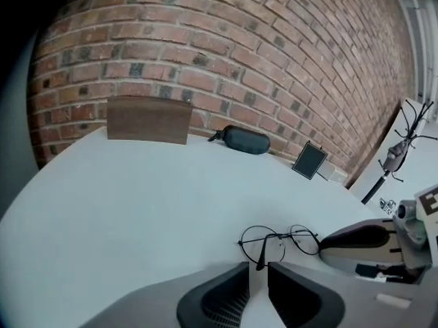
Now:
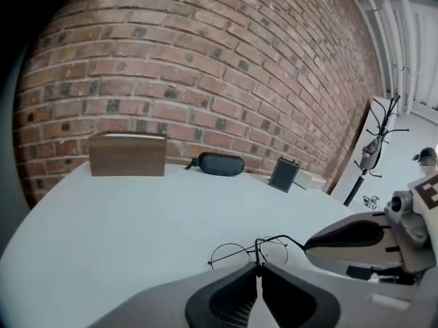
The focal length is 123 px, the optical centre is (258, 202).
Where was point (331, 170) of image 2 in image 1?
[352, 165]
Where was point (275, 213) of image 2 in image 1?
[300, 198]
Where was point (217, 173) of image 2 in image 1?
[241, 149]
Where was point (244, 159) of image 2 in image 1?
[270, 138]
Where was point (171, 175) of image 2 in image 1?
[193, 145]
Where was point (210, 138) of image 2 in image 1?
[237, 112]
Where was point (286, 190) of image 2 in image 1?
[310, 178]
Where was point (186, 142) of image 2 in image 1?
[211, 113]
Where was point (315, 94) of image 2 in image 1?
[349, 83]
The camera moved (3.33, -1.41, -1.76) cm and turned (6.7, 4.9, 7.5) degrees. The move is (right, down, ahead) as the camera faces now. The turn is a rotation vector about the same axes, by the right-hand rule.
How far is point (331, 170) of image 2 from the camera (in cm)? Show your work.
Same point in image 1: (352, 165)
Lens distortion: too large to triangulate
Depth ≈ 112.9 cm
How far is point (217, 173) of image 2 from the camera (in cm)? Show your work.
Same point in image 1: (241, 149)
Lens distortion: small
With the camera's turn undone = (241, 149) rotated by (-6.7, -4.9, -7.5) degrees = (225, 168)
Parallax in x = 225 − 217 = 8 px, too small to triangulate
Depth ≈ 39.3 cm
